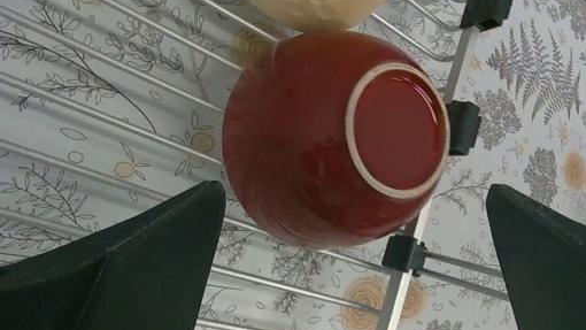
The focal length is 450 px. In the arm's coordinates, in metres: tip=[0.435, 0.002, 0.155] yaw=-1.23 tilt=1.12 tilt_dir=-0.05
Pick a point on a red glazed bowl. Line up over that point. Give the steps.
Red glazed bowl: at (336, 131)
Where the gripper would land: (290, 191)
Gap right in the image ≈ 0.011 m
Gap up in the image ≈ 0.024 m
Image right, in the arm's axes = (cos(yaw), sin(yaw)) = (cos(-1.23), sin(-1.23)) = (0.334, -0.942)
Image up, in the arm's axes = (-sin(yaw), cos(yaw)) = (0.942, 0.334)
Move = gap right · image right + gap up · image up = 0.011 · (0.334, -0.942) + 0.024 · (0.942, 0.334) = (0.026, -0.002) m
Target = tip + move = (0.435, 0.002) + (0.026, -0.002) = (0.461, 0.000) m
Length of the move = √(0.026² + (-0.002)²) = 0.026 m
Lined up before the move (within 0.02 m)? 0.026 ≥ 0.02, so no
